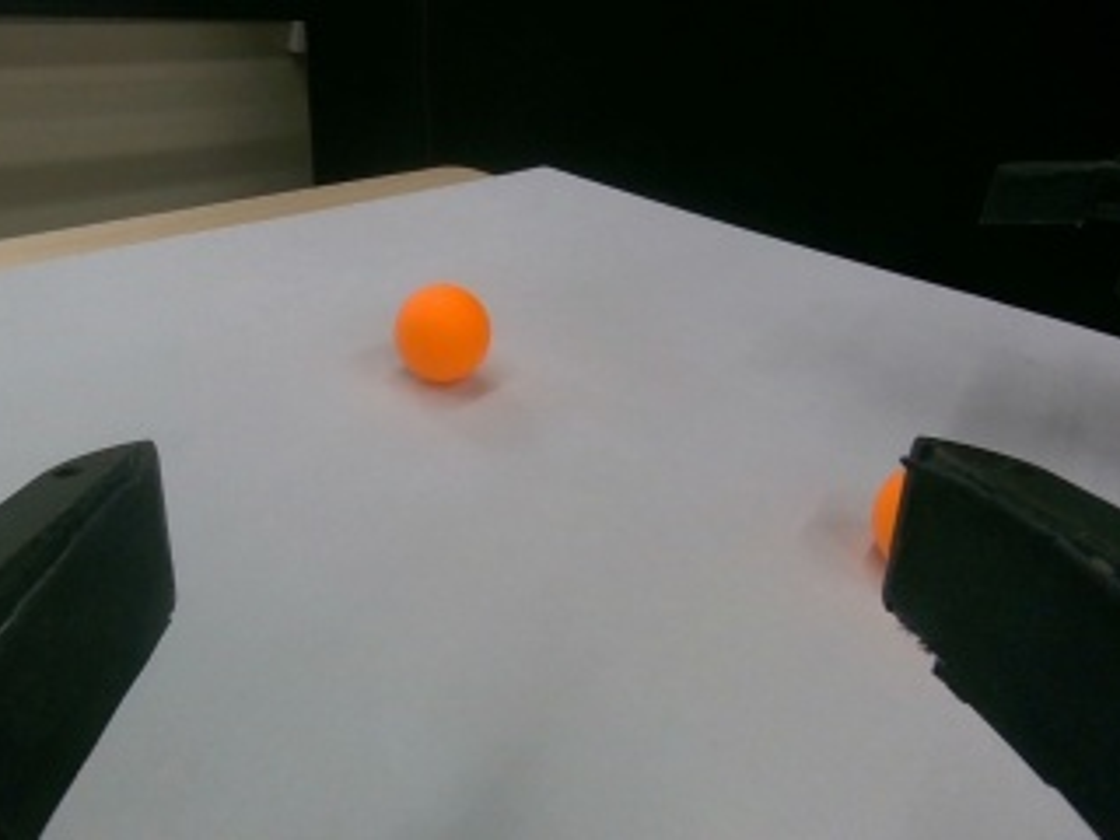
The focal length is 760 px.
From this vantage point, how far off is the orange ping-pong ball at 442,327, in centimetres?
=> 30.0
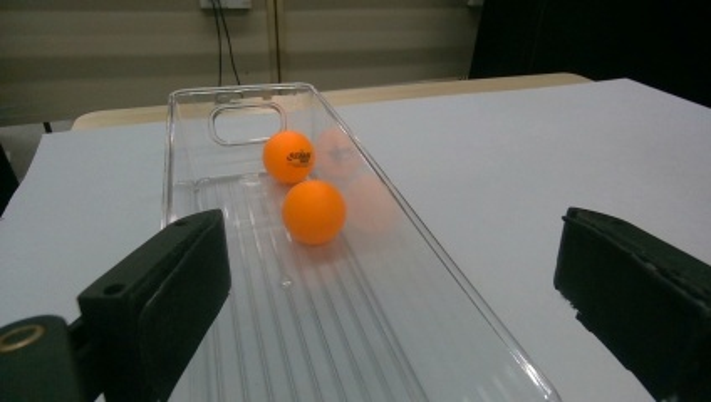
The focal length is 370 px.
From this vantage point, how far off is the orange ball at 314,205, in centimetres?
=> 21.5
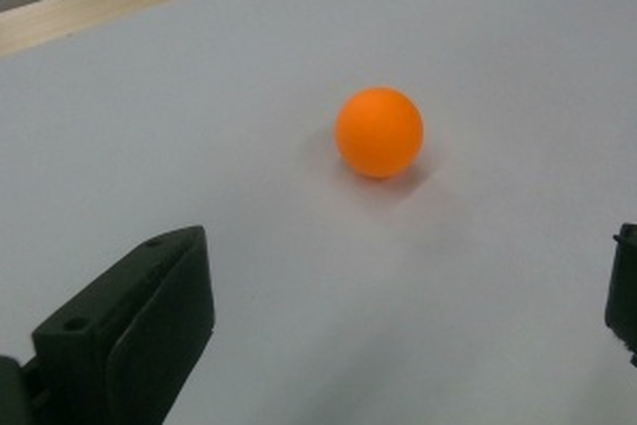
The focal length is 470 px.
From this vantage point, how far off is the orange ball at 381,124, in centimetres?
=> 19.4
